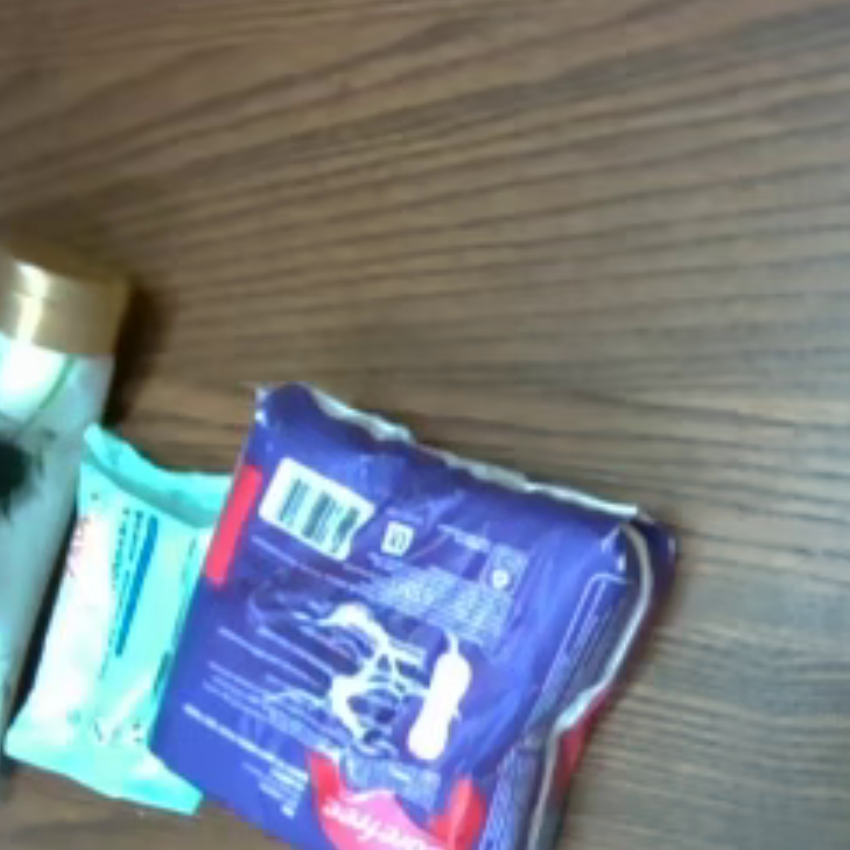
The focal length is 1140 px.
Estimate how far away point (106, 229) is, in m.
0.426
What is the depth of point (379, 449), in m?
0.334
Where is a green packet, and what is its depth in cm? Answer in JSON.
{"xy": [145, 505], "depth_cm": 39.1}
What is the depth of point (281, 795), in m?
0.342
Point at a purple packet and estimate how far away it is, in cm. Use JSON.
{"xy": [431, 592], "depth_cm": 31.9}
